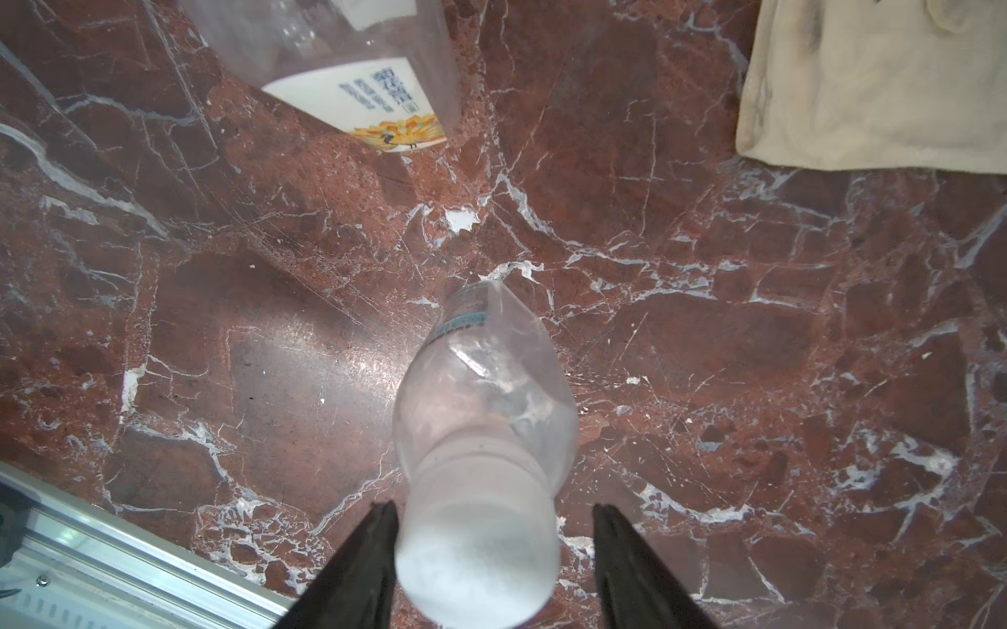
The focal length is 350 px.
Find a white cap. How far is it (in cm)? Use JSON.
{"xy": [477, 549], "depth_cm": 7.9}
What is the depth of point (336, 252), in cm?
23.2
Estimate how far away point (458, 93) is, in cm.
20.4
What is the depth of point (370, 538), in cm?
8.0
